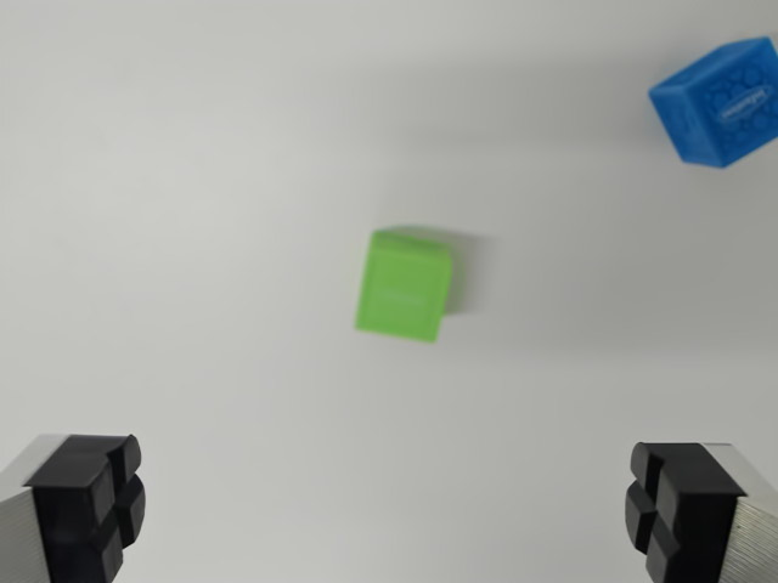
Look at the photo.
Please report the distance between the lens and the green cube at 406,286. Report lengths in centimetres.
Its depth is about 38.1 centimetres.

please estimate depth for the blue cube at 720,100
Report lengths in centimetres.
The blue cube at 720,100 sits about 34.8 centimetres away.

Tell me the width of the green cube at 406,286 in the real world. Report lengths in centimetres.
Probably around 5.4 centimetres.

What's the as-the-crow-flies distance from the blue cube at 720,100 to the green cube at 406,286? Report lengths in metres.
My estimate is 0.207 metres.

